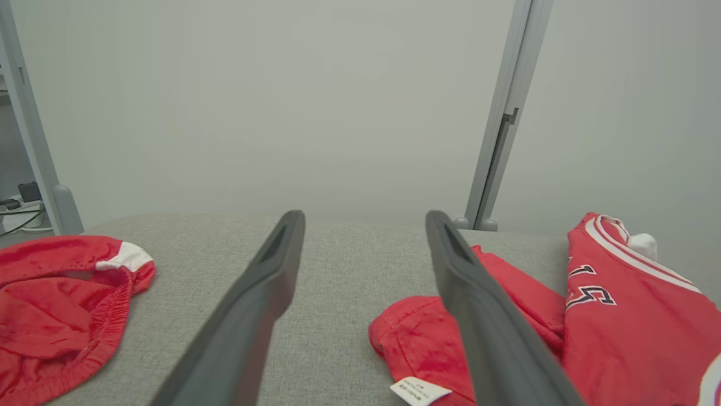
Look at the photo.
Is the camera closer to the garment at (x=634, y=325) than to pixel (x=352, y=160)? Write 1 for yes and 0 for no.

1

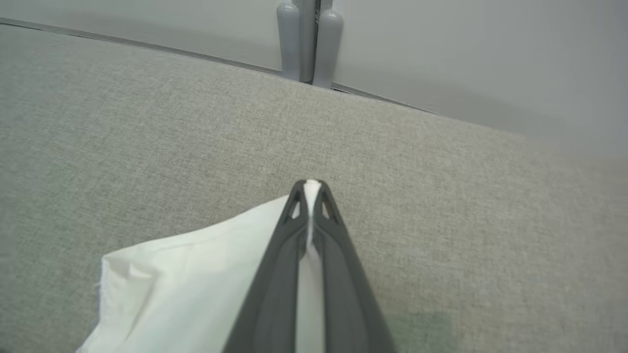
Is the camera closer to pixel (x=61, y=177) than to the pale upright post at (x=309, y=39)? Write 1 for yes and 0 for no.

1

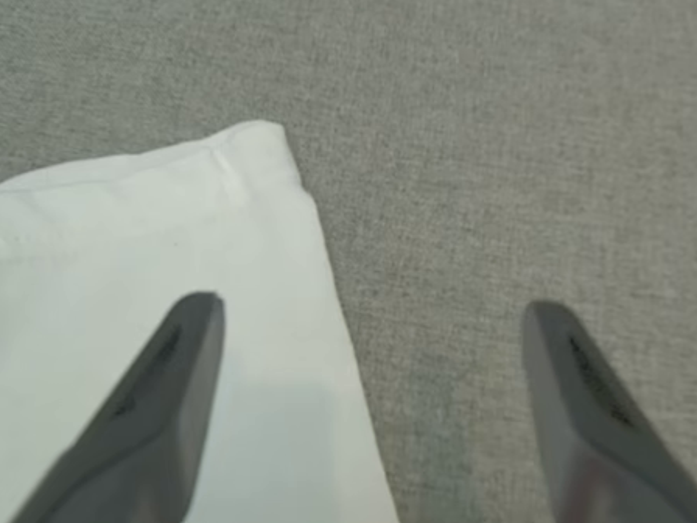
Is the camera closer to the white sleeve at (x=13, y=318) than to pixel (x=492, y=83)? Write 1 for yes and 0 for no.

1

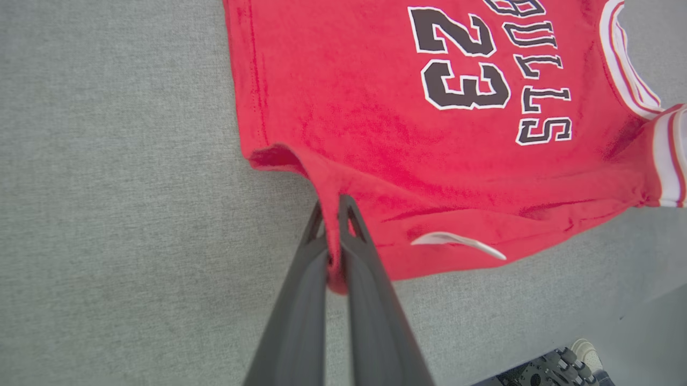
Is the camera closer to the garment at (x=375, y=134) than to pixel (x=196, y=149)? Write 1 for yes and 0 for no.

0

